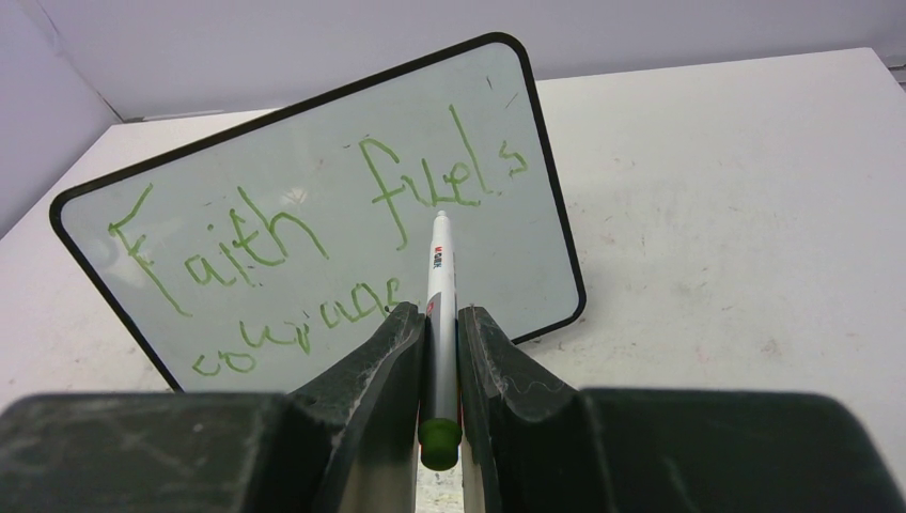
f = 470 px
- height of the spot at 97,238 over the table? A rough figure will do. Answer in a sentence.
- Its height is 18cm.
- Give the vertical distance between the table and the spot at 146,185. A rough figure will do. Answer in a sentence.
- Its height is 20cm.
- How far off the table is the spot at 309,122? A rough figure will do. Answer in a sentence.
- It's 20cm up.
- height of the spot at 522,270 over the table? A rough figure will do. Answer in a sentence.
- It's 7cm up.
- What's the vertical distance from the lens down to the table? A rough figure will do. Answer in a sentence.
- It's 34cm up.
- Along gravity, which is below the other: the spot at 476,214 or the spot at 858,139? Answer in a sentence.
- The spot at 858,139 is lower.
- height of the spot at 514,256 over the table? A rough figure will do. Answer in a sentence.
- Its height is 8cm.
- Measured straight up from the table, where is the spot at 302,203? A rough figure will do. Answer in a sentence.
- It's 16cm up.
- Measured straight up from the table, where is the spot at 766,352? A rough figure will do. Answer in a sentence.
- Its height is 0cm.
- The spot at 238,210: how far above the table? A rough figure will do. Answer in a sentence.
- Its height is 17cm.
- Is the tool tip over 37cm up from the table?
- No
